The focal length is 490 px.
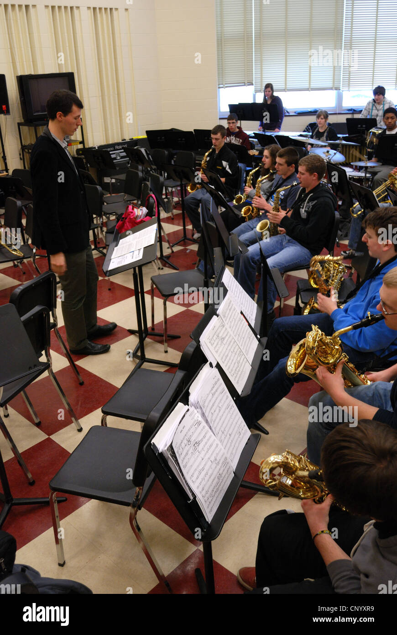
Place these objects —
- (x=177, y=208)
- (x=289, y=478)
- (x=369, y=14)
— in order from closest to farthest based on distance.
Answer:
1. (x=289, y=478)
2. (x=177, y=208)
3. (x=369, y=14)

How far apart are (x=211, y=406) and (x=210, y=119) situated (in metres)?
8.84

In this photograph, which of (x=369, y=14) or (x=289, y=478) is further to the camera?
(x=369, y=14)

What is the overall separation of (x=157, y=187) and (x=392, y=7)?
7.26 m

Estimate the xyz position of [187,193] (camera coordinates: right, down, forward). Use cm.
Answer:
(-17, -196, 778)

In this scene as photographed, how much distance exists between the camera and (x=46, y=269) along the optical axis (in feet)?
17.8

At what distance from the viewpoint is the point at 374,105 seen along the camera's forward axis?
8.75 metres

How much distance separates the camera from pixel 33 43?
714 centimetres

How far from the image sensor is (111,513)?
2.42 metres

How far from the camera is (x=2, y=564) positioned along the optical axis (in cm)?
134

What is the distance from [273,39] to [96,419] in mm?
9025

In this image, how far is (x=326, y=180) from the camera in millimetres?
6895

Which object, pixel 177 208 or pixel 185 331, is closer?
pixel 185 331

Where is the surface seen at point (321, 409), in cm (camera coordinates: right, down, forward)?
(57, 43, 228)

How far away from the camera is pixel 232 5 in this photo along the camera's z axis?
9180 millimetres

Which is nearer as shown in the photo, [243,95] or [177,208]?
[177,208]

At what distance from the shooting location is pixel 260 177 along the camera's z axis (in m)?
5.19

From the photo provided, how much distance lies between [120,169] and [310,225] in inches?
211

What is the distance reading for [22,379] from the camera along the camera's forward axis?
8.27 feet

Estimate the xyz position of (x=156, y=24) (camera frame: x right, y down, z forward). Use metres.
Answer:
(-0.76, -5.30, 8.89)

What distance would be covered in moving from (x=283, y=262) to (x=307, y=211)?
448 millimetres

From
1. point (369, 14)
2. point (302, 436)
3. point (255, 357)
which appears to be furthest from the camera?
point (369, 14)

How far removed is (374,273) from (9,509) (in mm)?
2233
